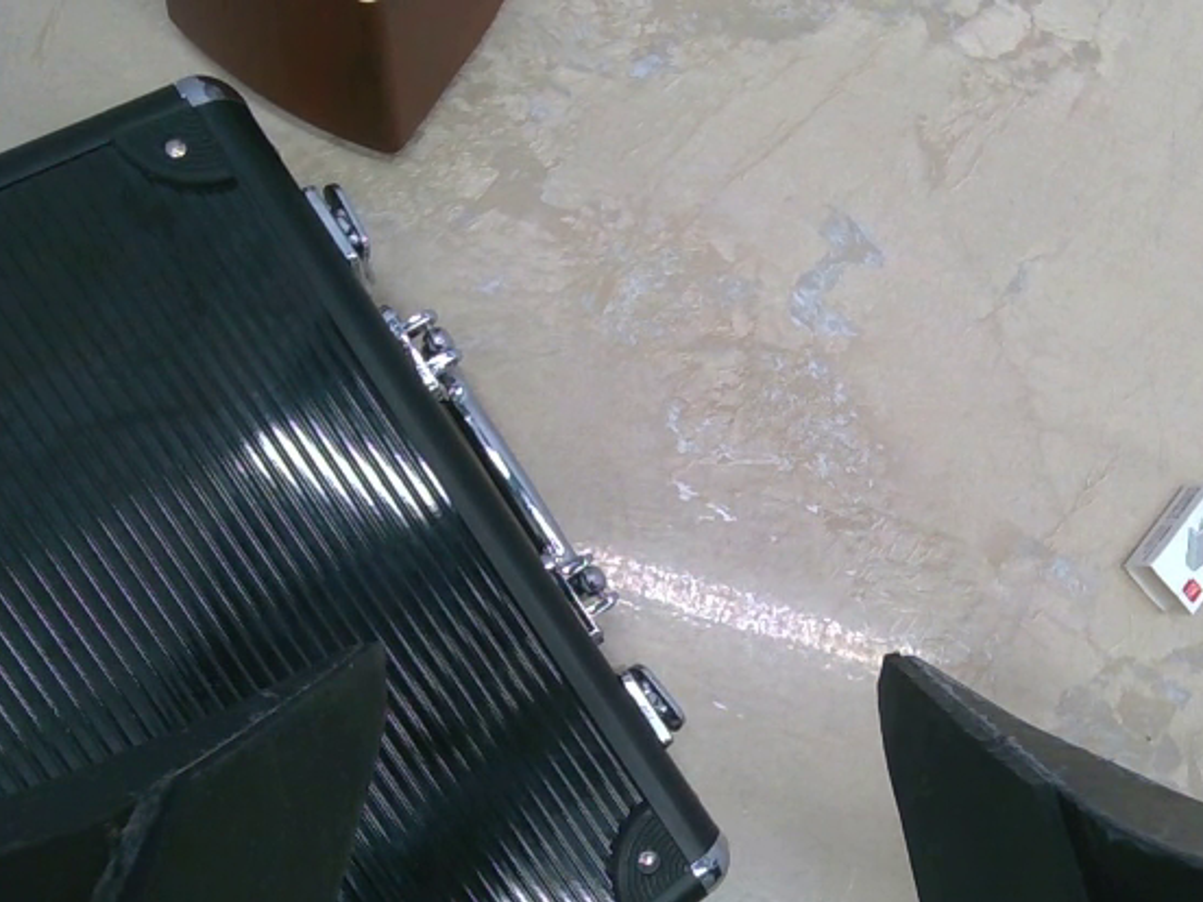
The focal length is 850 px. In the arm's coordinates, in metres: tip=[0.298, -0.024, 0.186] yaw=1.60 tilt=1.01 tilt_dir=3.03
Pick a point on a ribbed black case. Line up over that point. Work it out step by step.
Ribbed black case: at (225, 491)
Where the gripper would land: (567, 665)
Offset right in the picture: about -0.098 m
Offset up in the picture: about 0.048 m
Picture right, in the arm's axes = (cos(yaw), sin(yaw)) = (cos(1.60), sin(1.60)) = (-0.029, 1.000)
Picture up, in the arm's axes = (-sin(yaw), cos(yaw)) = (-1.000, -0.029)
Move = offset right * picture right + offset up * picture up = -0.098 * (-0.029, 1.000) + 0.048 * (-1.000, -0.029) = (-0.045, -0.099) m
Goal = tip + move = (0.298, -0.024) + (-0.045, -0.099) = (0.253, -0.123) m
Distance to move = sqrt((-0.045)^2 + (-0.099)^2) = 0.109 m
Already lined up (within 0.02 m)? 0.109 >= 0.02, so no
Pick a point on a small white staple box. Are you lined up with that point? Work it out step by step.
Small white staple box: at (1184, 554)
Where the gripper would land: (567, 665)
Offset right in the picture: about 0.270 m
Offset up in the picture: about 0.046 m
Picture right, in the arm's axes = (cos(yaw), sin(yaw)) = (cos(1.60), sin(1.60)) = (-0.029, 1.000)
Picture up, in the arm's axes = (-sin(yaw), cos(yaw)) = (-1.000, -0.029)
Move = offset right * picture right + offset up * picture up = 0.270 * (-0.029, 1.000) + 0.046 * (-1.000, -0.029) = (-0.054, 0.269) m
Goal = tip + move = (0.298, -0.024) + (-0.054, 0.269) = (0.244, 0.245) m
Distance to move = sqrt((-0.054)^2 + 0.269^2) = 0.274 m
Lined up (within 0.02 m)? 0.274 >= 0.02, so no
